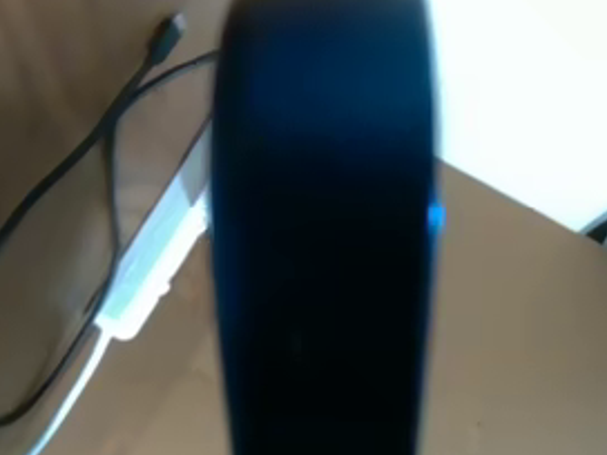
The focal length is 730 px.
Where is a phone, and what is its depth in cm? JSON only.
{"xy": [318, 257], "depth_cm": 4.5}
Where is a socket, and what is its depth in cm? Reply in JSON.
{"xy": [157, 268], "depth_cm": 51.7}
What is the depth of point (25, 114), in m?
0.307
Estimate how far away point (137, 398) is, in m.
0.783
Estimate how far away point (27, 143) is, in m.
0.321
